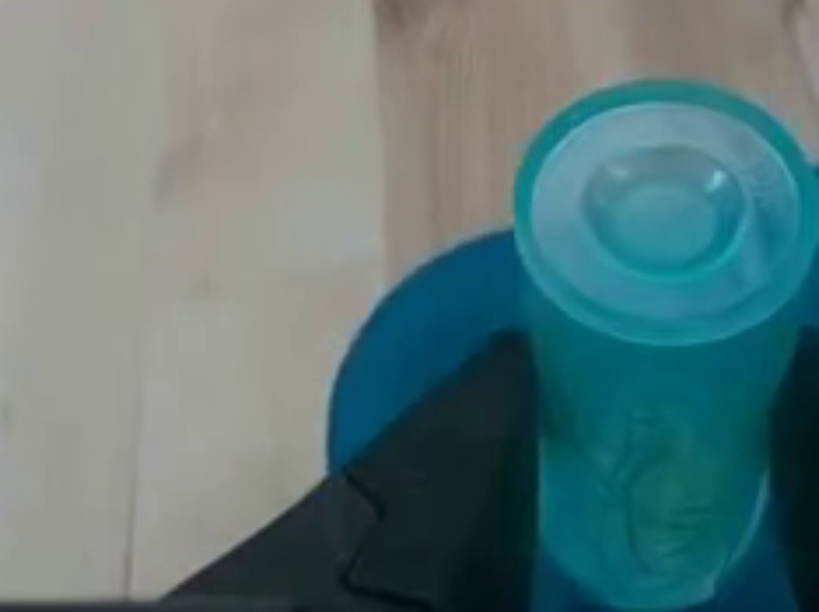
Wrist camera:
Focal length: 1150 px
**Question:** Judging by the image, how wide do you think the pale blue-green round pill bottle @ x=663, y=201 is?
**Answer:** 2.0 centimeters.

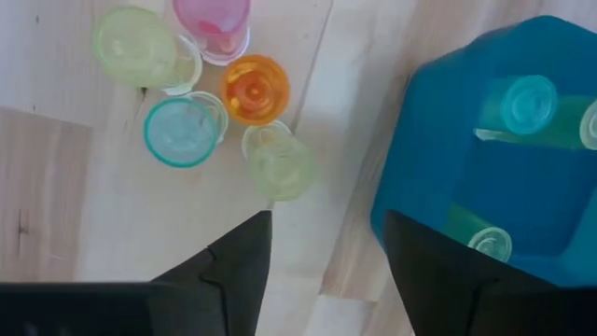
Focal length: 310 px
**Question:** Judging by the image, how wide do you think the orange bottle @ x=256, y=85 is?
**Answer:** 2.1 centimeters.

